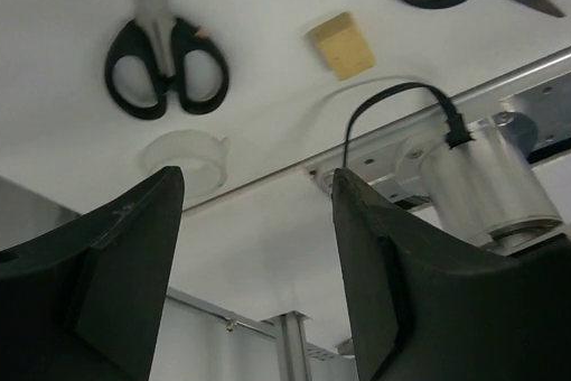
In the camera view, which horizontal direction from the scissor handle near (131,43) is the gripper in? Format: JSON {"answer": "right"}
Is 6cm of forward travel too little to carry the fingertips to the point where they line up with the scissor handle near (131,43)? Format: JSON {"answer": true}
